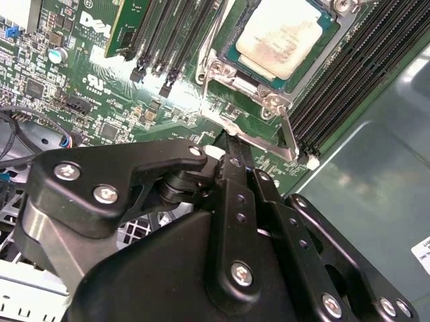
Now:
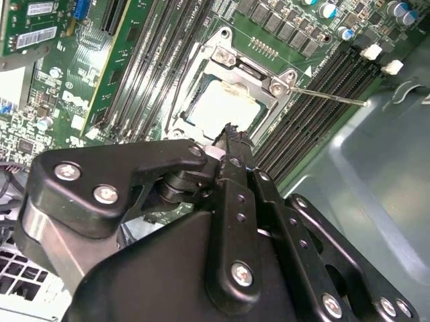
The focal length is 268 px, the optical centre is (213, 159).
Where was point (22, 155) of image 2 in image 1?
[31, 100]
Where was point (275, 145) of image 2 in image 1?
[331, 83]
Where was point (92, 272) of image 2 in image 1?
on the gripper
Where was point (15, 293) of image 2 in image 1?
[24, 261]
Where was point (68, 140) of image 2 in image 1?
[86, 80]
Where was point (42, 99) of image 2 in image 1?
[56, 23]
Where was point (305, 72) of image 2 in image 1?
out of view
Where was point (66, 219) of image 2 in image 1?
on the gripper
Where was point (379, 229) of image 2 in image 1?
out of view
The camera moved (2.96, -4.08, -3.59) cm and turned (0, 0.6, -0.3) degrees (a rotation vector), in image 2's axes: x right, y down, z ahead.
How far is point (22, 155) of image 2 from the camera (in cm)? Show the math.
Match in image 1: (31, 100)
Lens distortion: small
Corrected for the turn = (31, 100) rotated by (0, -0.6, 0.3) degrees = (27, 99)
Shift in y = 99 - 155 = -56 px
Pixels from centre = 99 - 159 = -60 px
Depth = (focal length · move down - pixels from centre · move ahead) / shift = (268 · (-4.08) - (-60) · (-3.59)) / (-56) = (-1093.44 - 215.4) / (-56) = -1308.84 / (-56) = 23.4 cm
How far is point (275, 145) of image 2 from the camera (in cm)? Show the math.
Match in image 1: (331, 83)
Lens distortion: small
Corrected for the turn = (331, 83) rotated by (0, -0.6, 0.3) degrees = (328, 84)
Shift in y = 84 - 145 = -61 px
Pixels from centre = 84 - 159 = -75 px
Depth = (focal length · move down - pixels from centre · move ahead) / shift = (268 · (-4.08) - (-75) · (-3.59)) / (-61) = (-1093.44 - 269.25) / (-61) = -1362.69 / (-61) = 22.3 cm
